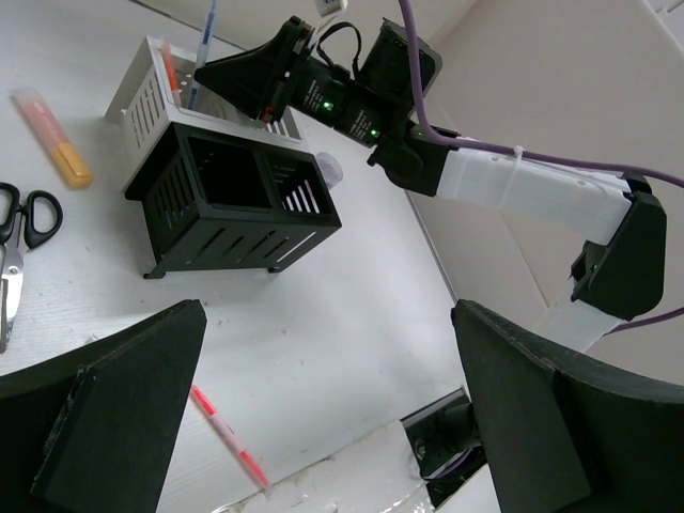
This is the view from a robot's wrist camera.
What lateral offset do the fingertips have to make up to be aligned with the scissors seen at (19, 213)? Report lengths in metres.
left: 0.291
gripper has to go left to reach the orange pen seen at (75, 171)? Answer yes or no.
yes
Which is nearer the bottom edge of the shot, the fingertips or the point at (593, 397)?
the point at (593, 397)
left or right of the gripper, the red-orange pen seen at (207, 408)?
left
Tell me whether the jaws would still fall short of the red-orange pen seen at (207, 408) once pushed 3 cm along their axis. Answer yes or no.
yes
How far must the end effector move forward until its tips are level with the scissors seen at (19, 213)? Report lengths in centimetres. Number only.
19.3
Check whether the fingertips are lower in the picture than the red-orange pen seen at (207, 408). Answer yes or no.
no
